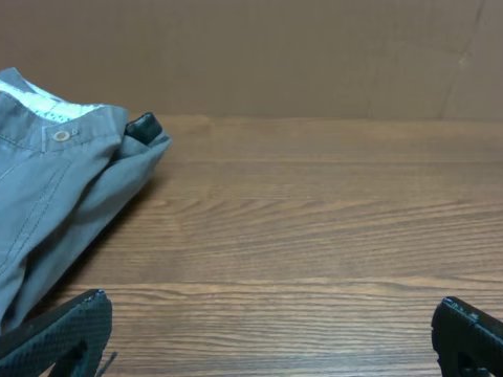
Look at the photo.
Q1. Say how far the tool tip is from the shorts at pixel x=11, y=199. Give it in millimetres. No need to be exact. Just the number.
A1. 233

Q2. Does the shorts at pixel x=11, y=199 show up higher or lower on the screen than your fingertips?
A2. higher

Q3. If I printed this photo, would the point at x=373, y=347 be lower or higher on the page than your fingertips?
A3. lower

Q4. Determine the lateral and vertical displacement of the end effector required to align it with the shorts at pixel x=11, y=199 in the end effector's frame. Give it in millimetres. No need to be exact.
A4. left by 184, then down by 38

